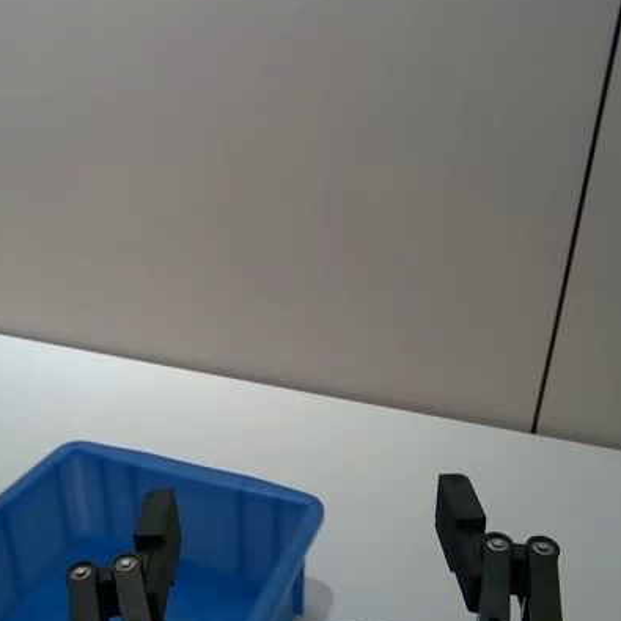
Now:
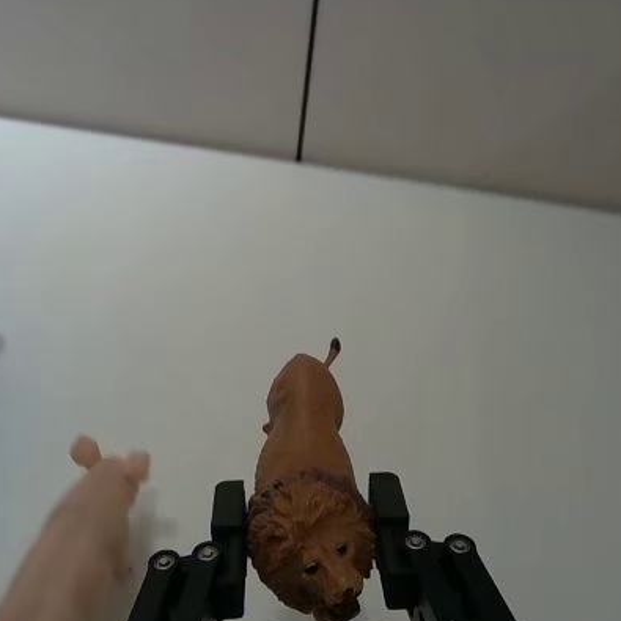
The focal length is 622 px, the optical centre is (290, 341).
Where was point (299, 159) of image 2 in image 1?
[534, 432]
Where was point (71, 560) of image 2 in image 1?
out of view
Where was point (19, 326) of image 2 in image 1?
[340, 579]
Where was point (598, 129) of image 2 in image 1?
out of view
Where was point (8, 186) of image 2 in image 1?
[300, 449]
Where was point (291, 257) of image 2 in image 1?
[556, 527]
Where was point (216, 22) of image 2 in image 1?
[471, 324]
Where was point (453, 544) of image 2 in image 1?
on the gripper
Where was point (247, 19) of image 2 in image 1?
[498, 323]
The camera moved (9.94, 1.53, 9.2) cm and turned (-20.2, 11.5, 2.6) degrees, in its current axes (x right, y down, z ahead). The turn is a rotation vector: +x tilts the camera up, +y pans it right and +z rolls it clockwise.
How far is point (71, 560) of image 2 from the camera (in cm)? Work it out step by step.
Match in image 1: out of view, so can't triangulate
Depth by eye ≈ 19.2 cm
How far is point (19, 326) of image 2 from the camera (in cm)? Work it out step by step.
Match in image 1: (340, 579)
Lens distortion: small
Without the rotation = (340, 579) rotated by (20.2, -11.5, -2.6) degrees = (220, 349)
Parallax in x = 220 − 19 = 201 px
Pixels from centre = 220 − 290 = -70 px
Depth = (focal length × move right − pixels from centre × move ahead) ÷ parallax = (622 × 9.94 − (-70) × 9.2) ÷ 201 = (6182.68 − (-644)) ÷ 201 = 6826.68 ÷ 201 = 34.0 cm
